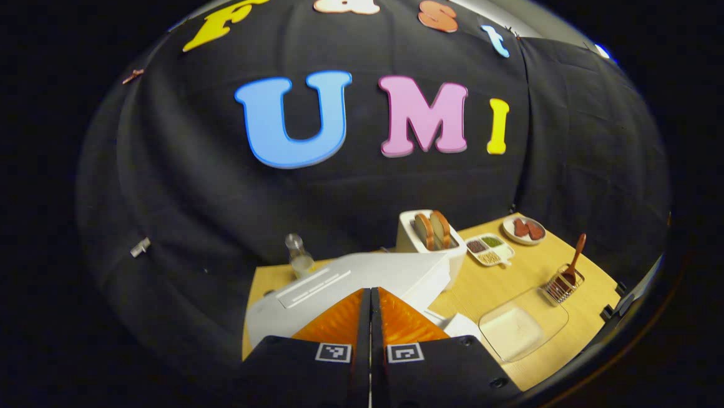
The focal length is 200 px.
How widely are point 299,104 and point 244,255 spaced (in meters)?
0.572

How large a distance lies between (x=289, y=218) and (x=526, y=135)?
47.20 inches

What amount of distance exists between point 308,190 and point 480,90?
0.763m

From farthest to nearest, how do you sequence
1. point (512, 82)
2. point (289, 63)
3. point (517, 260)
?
point (512, 82)
point (517, 260)
point (289, 63)

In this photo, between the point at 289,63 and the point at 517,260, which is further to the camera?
the point at 517,260

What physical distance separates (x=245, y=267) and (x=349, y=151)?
58.3cm

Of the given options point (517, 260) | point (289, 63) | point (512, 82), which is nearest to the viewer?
point (289, 63)

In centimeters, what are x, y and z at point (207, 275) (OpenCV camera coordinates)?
(-60.8, 31.8, 56.1)

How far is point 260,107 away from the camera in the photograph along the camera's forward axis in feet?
1.380

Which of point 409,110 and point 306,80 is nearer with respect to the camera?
point 306,80

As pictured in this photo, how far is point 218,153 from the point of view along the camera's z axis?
0.435 metres

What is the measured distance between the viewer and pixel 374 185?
2.010ft

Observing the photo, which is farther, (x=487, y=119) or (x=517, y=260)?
(x=487, y=119)

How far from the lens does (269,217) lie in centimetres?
55.8

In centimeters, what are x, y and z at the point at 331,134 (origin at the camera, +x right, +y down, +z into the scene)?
(-8.5, -21.5, 50.8)

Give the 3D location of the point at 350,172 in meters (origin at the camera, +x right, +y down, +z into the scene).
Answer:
(-0.034, -0.102, 0.571)

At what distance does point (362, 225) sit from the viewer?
668 mm

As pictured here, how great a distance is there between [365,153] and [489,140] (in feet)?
1.830

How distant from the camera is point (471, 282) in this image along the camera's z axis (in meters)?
0.450

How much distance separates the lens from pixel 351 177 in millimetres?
577

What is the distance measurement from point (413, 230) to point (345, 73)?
51.4 cm

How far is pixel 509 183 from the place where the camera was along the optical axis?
0.834 meters

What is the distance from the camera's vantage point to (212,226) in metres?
0.508
